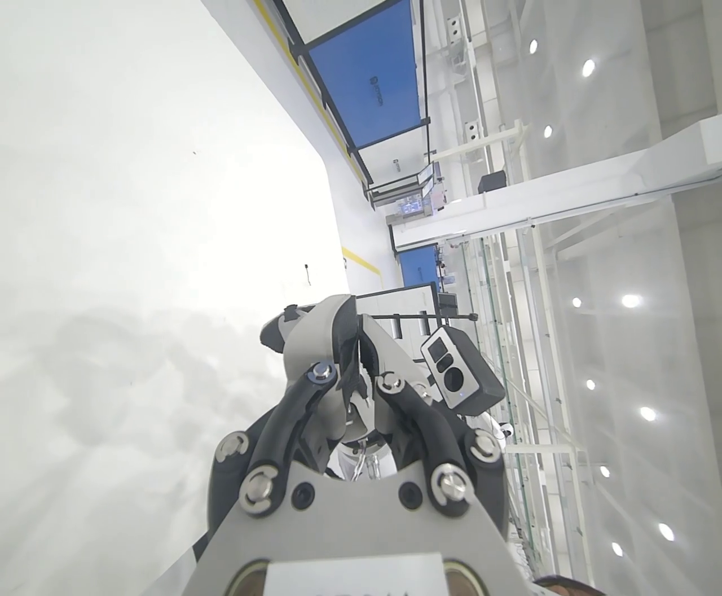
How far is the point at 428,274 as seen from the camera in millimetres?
4150

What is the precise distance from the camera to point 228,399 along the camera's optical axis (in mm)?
279

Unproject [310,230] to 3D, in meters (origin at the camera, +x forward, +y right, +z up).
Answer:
(0.564, -0.088, 0.174)

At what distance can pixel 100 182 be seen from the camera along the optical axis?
18.9 centimetres

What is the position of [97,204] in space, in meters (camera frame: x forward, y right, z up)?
(0.187, -0.189, 0.081)

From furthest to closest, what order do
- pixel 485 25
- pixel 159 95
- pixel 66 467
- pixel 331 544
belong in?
pixel 485 25, pixel 159 95, pixel 66 467, pixel 331 544

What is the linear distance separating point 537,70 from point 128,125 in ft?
15.601

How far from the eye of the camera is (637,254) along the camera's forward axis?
2419 millimetres

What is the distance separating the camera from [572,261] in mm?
3410

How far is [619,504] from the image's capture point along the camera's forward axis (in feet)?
9.592

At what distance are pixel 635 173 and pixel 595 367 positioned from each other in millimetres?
2334

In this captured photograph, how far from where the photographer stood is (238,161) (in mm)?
356

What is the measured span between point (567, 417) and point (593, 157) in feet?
11.595

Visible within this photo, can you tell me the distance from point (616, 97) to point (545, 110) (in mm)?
1106

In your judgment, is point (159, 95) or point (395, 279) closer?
point (159, 95)

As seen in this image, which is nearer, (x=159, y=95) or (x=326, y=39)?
(x=159, y=95)

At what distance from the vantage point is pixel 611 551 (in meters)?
3.007
